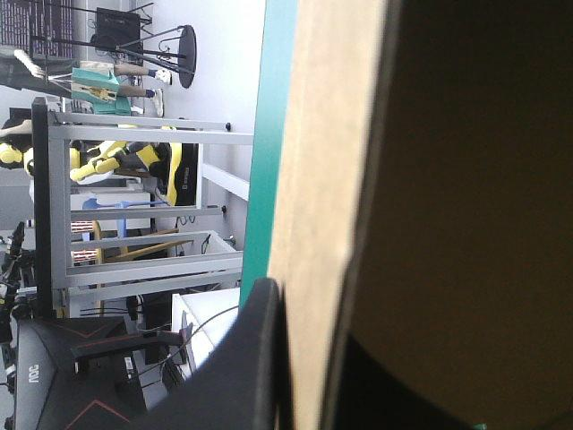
- depth check: the point at 128,397 beyond the point at 243,13?
- No
- How far back from the lens is the point at 179,25? Measure in meters. Reply in plain English.
- From the lens, the point at 179,25 is about 3.8 m away.
- What's the straight distance from the point at 128,397 over to the point at 52,235? Measure in meters. Reply in plain English.
- The point at 52,235 lies at a distance from the point at 128,397 of about 0.6 m.
- Estimate the depth separation of the point at 52,235 relative to the point at 264,206. Measure in meters. Reply in plain English.
- The point at 52,235 sits deeper in the scene than the point at 264,206, by 1.0 m.
- distance from camera to the point at 216,104? Measure in meters. Reply in plain English.
- The point at 216,104 appears at a camera distance of 3.0 m.
- Next, the distance between the point at 264,206 and the point at 243,13. Measure in meters. Reply in plain English.
- The distance separating the point at 264,206 and the point at 243,13 is roughly 2.3 m.
- Roughly how far is the point at 222,374 from the point at 216,104 in the actual scene? Measure in meters. Reply in plain English.
- Straight-line distance, the point at 222,374 to the point at 216,104: 3.1 m.
